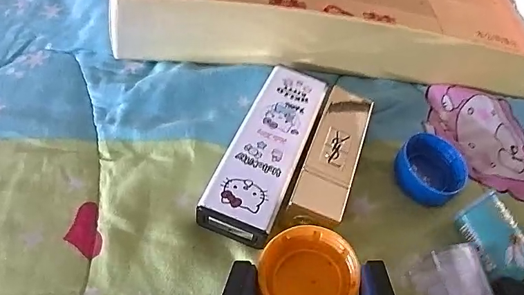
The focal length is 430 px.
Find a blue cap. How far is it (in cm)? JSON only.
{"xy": [429, 167], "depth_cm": 17.8}
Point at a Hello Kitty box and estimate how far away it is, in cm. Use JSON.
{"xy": [261, 152], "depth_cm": 15.0}
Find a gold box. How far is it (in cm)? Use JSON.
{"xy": [330, 156], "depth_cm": 15.2}
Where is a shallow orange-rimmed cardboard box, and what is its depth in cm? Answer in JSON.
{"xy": [209, 34], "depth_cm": 16.6}
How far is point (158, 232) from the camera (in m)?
0.132
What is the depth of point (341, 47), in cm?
18.5
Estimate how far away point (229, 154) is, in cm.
14.7
